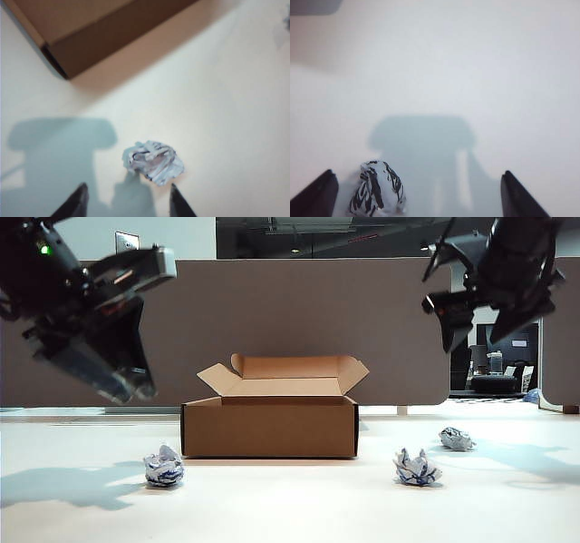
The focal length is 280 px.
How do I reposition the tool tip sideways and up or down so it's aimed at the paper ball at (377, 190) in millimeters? left: 41, then down: 89
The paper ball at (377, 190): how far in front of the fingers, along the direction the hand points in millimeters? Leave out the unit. 59
